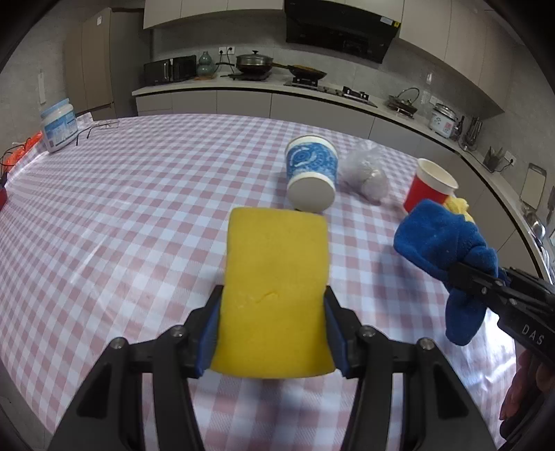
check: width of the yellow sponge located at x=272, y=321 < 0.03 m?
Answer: No.
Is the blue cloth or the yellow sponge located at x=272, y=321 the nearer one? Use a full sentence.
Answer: Of the yellow sponge located at x=272, y=321 and the blue cloth, the one nearer the lens is the yellow sponge.
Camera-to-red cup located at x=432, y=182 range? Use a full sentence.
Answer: In this image, the depth of the red cup located at x=432, y=182 is roughly 0.205 m.
